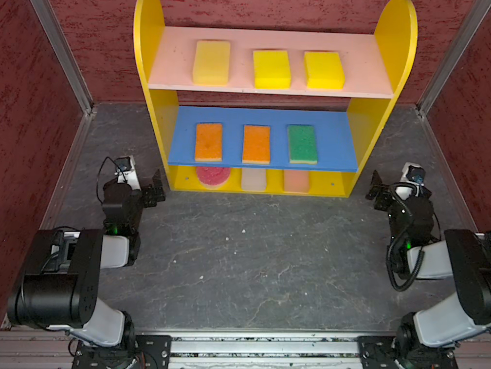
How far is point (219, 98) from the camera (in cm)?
126.7
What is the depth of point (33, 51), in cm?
96.0
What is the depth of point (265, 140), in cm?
93.8
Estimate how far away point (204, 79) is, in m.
0.695
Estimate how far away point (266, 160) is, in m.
0.897
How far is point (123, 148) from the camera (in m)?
1.113
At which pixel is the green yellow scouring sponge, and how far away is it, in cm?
(302, 139), 93.8 cm
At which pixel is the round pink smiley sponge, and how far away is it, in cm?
(210, 175), 99.7 cm
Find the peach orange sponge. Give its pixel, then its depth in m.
(295, 181), 1.000 m
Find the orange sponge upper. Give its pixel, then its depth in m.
(209, 137), 0.942 m
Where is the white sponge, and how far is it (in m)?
(255, 180), 1.001 m
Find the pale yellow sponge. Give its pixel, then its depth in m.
(210, 67), 0.699 m
